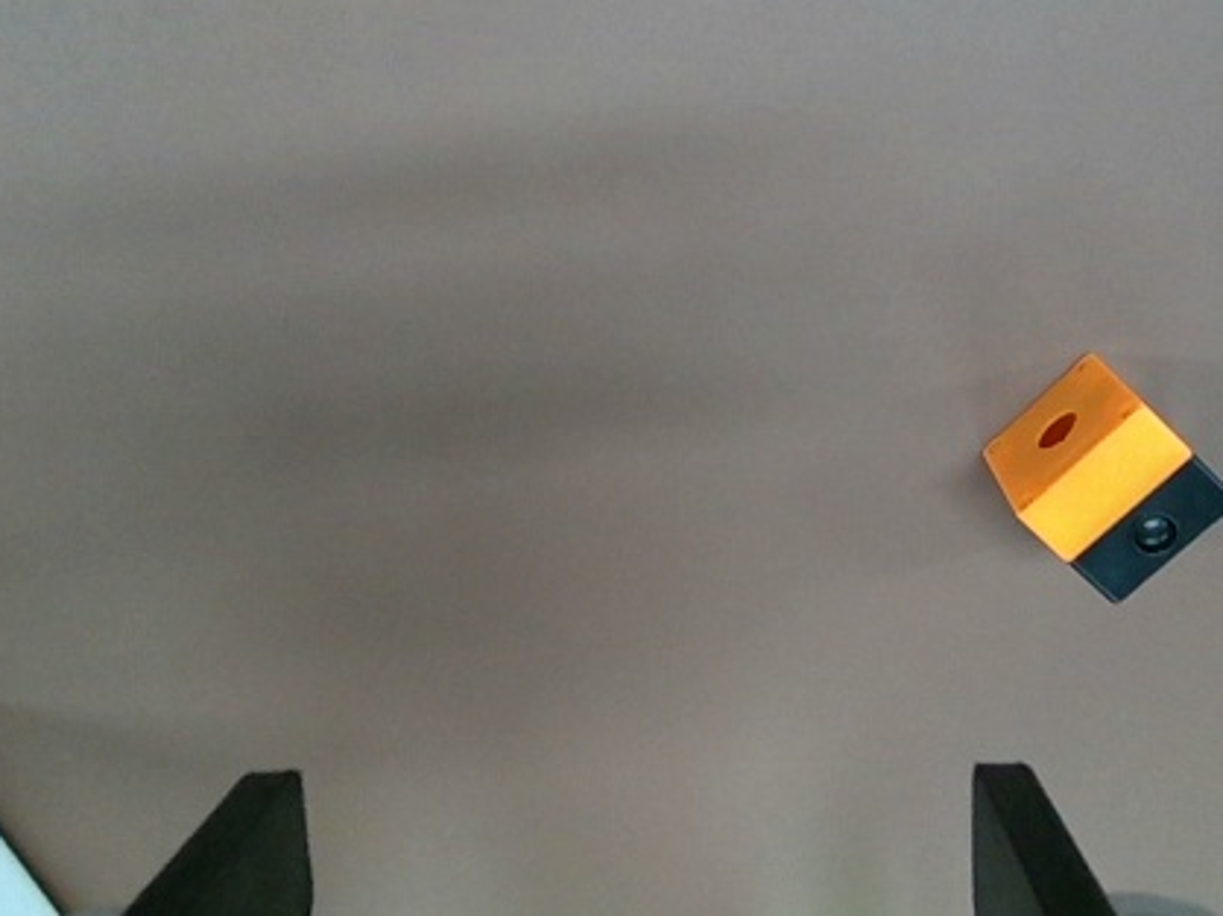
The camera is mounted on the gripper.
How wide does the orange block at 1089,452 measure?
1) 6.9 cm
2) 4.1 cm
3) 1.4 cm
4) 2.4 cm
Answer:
1
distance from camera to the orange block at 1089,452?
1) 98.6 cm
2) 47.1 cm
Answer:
2
